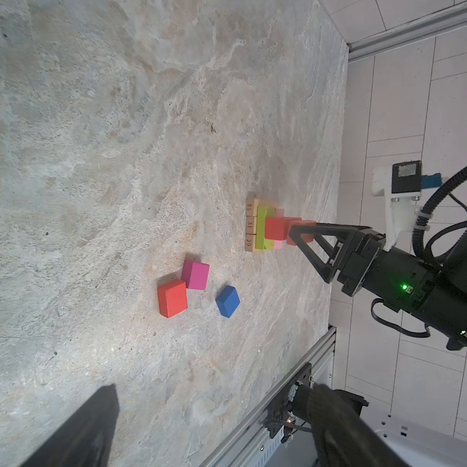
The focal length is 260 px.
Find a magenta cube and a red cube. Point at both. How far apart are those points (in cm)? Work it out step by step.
Magenta cube: at (194, 276), depth ≈ 30.5 cm
Red cube: at (171, 292), depth ≈ 28.1 cm
Difference across the image ≈ 2.7 cm
Depth difference = 30.5 − 28.1 = 2.4 cm
Total distance = √(difference across the image² + depth difference²) = √(2.7² + 2.4²) = 3.6 cm
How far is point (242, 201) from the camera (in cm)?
38.5
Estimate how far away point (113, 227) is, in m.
0.240
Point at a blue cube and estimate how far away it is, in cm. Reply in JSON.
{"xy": [228, 300], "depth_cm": 36.0}
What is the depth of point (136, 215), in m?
0.255
